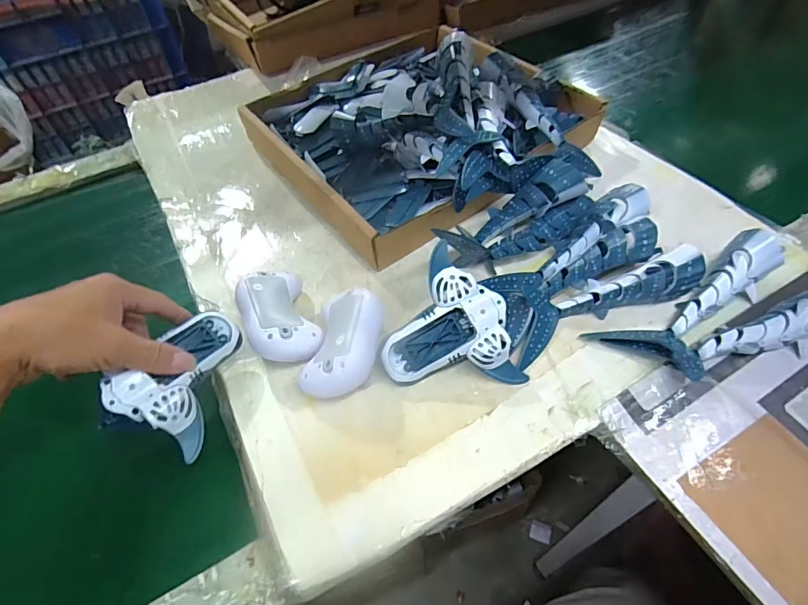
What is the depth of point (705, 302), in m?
0.424
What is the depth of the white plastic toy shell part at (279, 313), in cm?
45.4
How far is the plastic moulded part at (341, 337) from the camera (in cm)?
42.9
